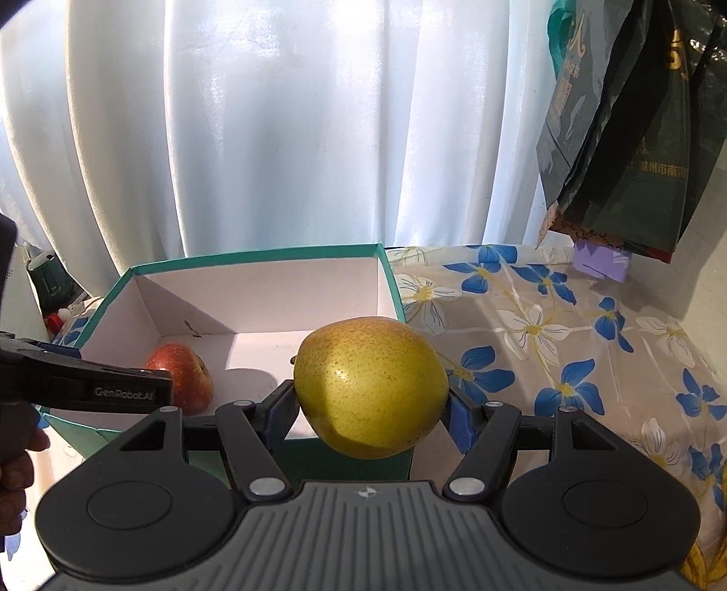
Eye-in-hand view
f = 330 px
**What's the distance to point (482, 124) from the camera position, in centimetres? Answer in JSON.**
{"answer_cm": 41.6}

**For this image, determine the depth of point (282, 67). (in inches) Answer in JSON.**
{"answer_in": 13.7}

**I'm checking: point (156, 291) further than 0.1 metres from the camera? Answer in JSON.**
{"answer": true}

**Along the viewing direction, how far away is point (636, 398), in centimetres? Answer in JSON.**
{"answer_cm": 28.4}

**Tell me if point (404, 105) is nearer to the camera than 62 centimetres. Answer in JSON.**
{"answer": true}

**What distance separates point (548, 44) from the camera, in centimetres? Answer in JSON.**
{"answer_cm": 31.8}

